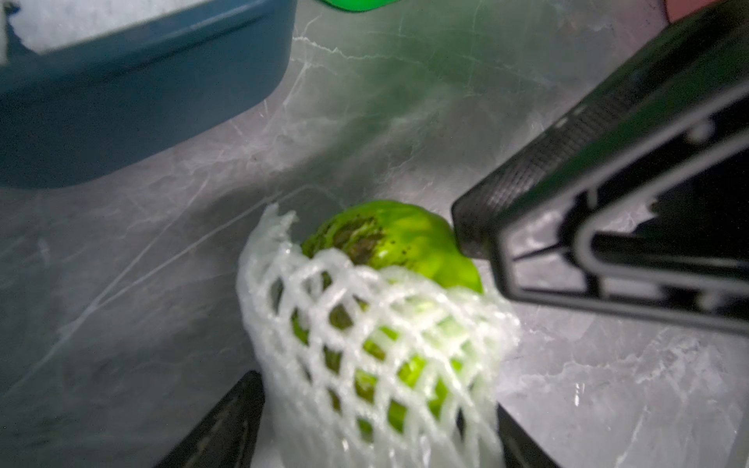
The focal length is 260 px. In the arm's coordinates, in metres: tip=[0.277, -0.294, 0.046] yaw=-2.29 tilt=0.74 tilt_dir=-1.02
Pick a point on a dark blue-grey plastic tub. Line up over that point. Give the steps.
Dark blue-grey plastic tub: pixel (102, 101)
Going straight down, the gripper lands at: (344, 363)
Error right in the image ~ -0.080 m
Error up in the image ~ 0.079 m
Image right, in the arm's axes = (cos(yaw), sin(yaw)) = (cos(-2.29), sin(-2.29)) = (-0.659, -0.752)
Image up, in the arm's axes = (-sin(yaw), cos(yaw)) = (0.752, -0.659)
Move = error right * image right + error up * image up = -0.080 * (-0.659, -0.752) + 0.079 * (0.752, -0.659) = (0.112, 0.008) m
Goal = tip + move = (0.277, -0.294) + (0.112, 0.008) = (0.389, -0.286) m
Distance to move = sqrt(0.112**2 + 0.008**2) = 0.112 m
Lined up to begin with (within 0.02 m)? 0.112 >= 0.02, so no
